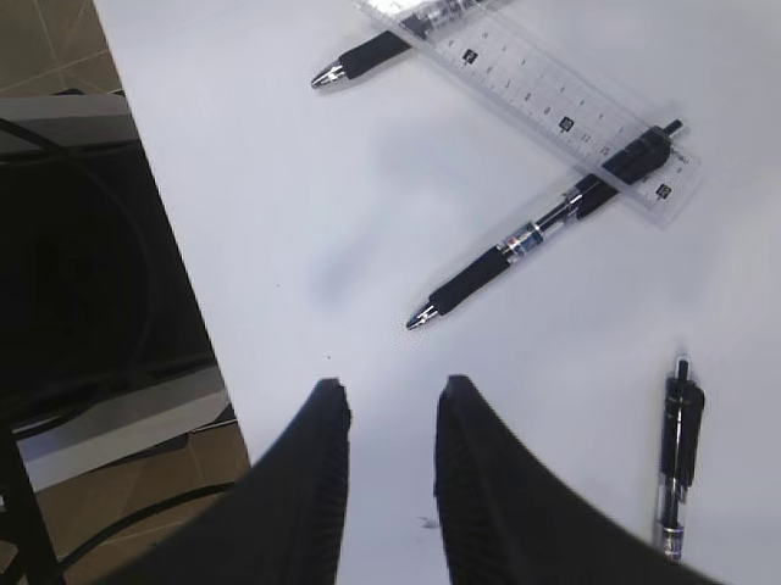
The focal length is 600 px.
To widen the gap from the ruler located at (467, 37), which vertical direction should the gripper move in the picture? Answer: Down.
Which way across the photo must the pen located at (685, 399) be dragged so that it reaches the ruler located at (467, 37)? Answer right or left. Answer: Left.
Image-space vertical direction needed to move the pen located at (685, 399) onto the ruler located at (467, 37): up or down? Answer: Up.
